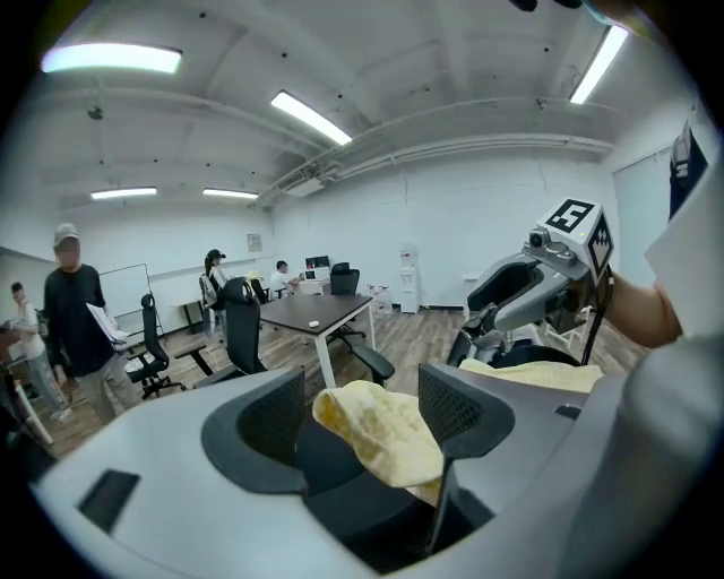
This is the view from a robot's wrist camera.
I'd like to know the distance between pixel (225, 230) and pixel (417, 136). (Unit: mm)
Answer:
Roughly 5619 millimetres.
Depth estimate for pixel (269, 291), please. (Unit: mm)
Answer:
Looks like 3616 millimetres.
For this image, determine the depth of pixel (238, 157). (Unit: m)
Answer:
I'd estimate 2.719 metres.
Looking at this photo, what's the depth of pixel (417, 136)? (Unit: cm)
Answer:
Close to 281.9 centimetres.
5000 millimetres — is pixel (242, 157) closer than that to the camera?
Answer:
Yes
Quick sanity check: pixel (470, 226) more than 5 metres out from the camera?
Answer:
No
